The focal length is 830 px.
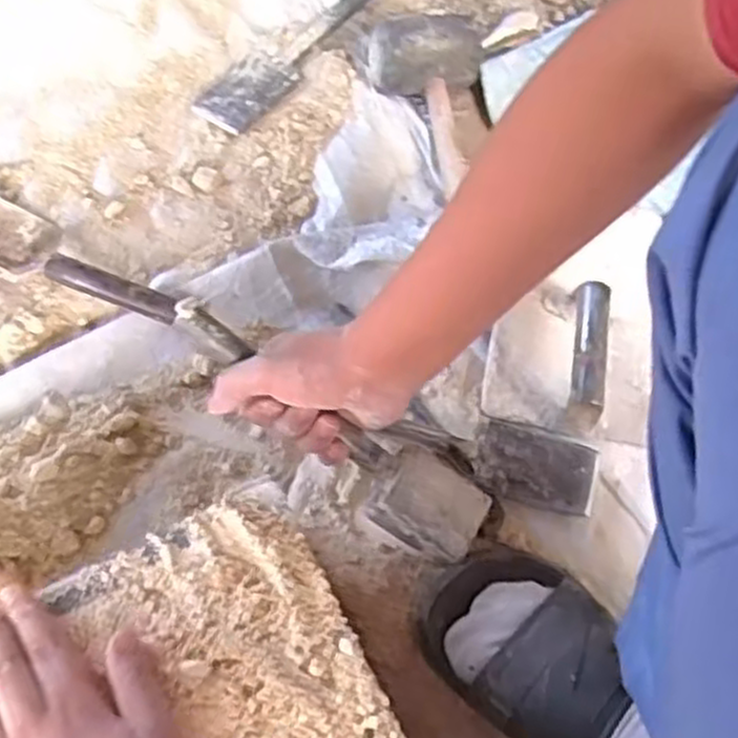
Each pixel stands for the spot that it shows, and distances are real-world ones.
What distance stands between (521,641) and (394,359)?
212mm

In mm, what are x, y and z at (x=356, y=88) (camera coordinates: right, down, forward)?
(-12, -269, 787)

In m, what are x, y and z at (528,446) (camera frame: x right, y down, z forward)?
(0.124, 0.060, 0.656)

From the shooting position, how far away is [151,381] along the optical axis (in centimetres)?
67.7

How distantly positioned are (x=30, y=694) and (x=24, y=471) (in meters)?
0.205

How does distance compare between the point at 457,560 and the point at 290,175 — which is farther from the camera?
the point at 290,175

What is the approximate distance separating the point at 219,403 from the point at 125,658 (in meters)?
0.169

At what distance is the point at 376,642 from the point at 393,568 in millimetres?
58

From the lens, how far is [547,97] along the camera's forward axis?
1.289 ft

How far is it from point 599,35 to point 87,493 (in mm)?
474

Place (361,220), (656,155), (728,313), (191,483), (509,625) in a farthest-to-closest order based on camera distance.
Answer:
(361,220), (191,483), (509,625), (656,155), (728,313)

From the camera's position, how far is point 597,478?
668 millimetres

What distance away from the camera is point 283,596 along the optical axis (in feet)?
1.642

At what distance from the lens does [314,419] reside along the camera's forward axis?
565mm

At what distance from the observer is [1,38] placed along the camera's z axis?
0.803 metres

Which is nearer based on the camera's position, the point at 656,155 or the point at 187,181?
the point at 656,155

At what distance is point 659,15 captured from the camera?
0.340 m

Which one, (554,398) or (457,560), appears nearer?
(457,560)

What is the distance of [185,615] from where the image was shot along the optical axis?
495mm

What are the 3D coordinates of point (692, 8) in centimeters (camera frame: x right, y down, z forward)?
(13.1, -14.6, 33.3)

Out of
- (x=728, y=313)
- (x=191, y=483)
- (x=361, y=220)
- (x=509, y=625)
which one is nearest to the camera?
(x=728, y=313)

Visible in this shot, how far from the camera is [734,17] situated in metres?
0.273

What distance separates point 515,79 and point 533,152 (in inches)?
17.33
